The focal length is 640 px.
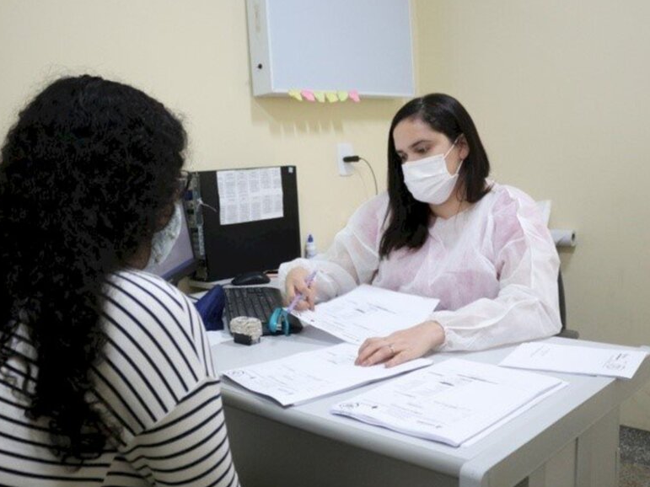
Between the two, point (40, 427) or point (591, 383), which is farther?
point (591, 383)

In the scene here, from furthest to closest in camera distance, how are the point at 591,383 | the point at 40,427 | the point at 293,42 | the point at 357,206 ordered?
the point at 357,206, the point at 293,42, the point at 591,383, the point at 40,427

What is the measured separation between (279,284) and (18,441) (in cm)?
109

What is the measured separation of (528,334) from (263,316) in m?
0.58

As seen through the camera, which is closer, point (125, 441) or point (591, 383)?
point (125, 441)

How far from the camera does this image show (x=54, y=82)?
0.83m

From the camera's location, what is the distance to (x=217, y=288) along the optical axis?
1.58 meters

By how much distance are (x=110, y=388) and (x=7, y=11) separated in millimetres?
1298

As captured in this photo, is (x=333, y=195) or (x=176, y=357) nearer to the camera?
(x=176, y=357)

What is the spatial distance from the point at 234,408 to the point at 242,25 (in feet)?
4.82

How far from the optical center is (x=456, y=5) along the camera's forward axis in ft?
8.67

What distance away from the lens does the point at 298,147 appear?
2381mm

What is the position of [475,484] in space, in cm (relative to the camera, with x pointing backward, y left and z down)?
(-75, -18, 28)

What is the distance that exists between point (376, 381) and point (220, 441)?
381 millimetres

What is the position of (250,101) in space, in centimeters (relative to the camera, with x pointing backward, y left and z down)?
(-220, 26, -49)

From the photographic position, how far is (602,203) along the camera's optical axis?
2.32 meters

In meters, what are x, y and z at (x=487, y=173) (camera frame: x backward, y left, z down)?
(-1.68, -0.43, -0.18)

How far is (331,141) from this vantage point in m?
2.51

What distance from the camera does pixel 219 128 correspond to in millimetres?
2100

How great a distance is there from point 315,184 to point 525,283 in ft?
3.91

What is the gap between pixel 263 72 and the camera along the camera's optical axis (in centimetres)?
214

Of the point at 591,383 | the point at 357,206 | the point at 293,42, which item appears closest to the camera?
the point at 591,383

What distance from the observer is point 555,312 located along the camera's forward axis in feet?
4.52
